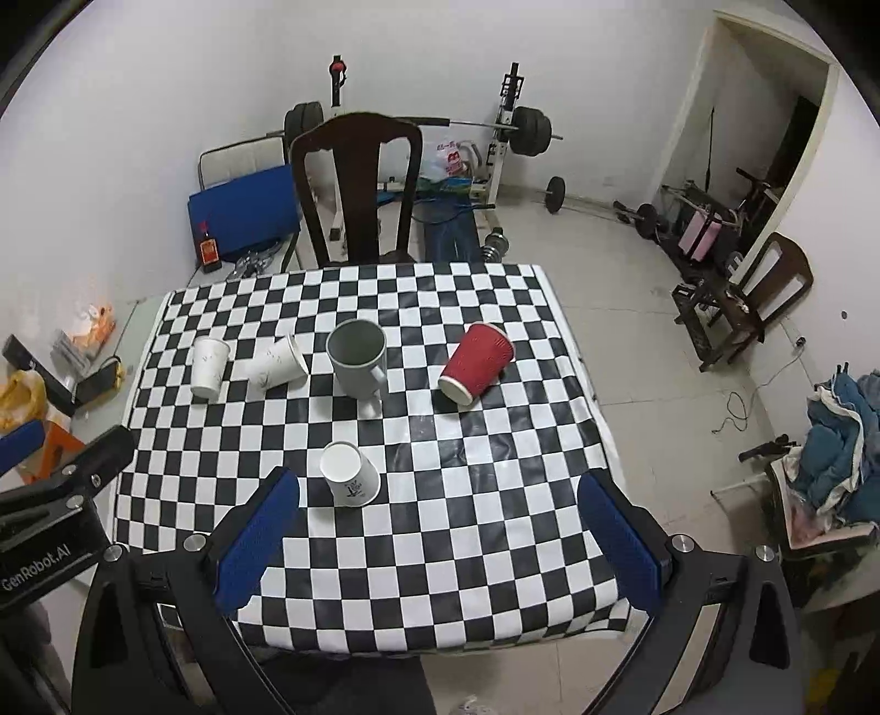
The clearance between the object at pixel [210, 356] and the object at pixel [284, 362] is 64 millimetres.
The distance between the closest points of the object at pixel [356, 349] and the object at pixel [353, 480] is 94 millimetres.
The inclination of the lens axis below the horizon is 55 degrees.
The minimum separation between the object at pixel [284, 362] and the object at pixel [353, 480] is 156 millimetres.
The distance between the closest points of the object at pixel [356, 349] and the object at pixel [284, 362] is 48 millimetres.
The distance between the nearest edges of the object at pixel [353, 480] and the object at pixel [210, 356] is 250 millimetres.
